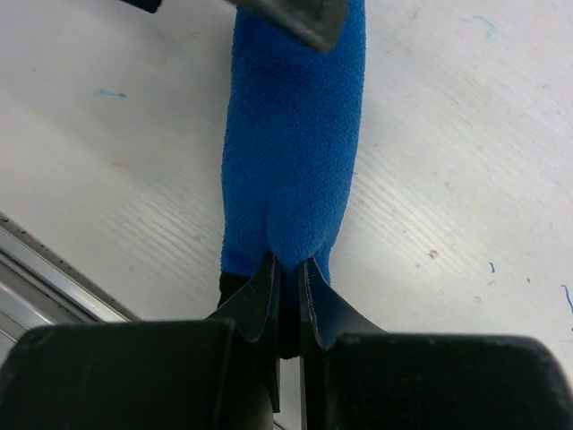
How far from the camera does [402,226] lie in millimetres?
179

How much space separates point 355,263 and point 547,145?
117 mm

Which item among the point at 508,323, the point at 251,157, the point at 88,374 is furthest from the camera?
the point at 508,323

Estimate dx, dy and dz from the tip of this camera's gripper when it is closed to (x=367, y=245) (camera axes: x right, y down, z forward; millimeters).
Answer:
(39, -6, 29)

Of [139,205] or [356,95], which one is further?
[139,205]

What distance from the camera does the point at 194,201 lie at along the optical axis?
0.587 ft

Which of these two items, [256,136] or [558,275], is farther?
[558,275]

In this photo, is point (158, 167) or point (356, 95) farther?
point (158, 167)

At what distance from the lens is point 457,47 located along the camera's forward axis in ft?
0.594

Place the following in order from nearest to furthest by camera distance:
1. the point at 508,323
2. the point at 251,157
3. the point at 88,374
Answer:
the point at 88,374 → the point at 251,157 → the point at 508,323

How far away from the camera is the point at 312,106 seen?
0.476ft

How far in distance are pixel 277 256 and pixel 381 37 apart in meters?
0.130

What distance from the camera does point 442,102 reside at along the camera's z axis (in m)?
0.180

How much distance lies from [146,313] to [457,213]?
166 millimetres

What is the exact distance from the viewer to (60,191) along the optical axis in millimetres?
179

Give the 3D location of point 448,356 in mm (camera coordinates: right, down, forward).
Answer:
(14, 12, 32)

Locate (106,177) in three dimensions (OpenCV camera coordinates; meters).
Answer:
(-0.096, -0.022, 0.179)

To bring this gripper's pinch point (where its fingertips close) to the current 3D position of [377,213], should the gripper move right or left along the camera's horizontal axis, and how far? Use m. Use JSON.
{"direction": "right", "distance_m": 0.044}

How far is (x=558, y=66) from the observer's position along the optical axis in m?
0.181

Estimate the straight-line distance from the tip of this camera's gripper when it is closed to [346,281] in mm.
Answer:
42

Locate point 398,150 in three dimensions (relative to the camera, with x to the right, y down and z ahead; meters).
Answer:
(0.054, -0.036, 0.180)

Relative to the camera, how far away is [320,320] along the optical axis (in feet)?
0.262

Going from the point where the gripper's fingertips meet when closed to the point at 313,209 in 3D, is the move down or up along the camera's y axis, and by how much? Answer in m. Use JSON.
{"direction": "up", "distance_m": 0.022}

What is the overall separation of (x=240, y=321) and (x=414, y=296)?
123mm

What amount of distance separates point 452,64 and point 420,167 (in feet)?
0.185

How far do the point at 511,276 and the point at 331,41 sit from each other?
15.3 centimetres

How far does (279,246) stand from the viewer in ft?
0.440
